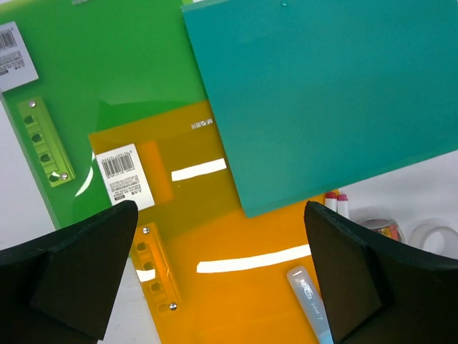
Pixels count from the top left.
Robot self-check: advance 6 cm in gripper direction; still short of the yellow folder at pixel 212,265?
No.
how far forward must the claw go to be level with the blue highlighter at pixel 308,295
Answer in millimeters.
8 mm.
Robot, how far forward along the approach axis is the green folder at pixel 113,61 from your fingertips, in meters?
0.216 m.
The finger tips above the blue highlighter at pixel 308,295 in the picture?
Yes.
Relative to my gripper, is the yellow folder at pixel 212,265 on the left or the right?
Left.
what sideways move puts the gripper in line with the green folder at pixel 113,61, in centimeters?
12.7 cm to the left.
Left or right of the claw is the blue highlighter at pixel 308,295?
Right.
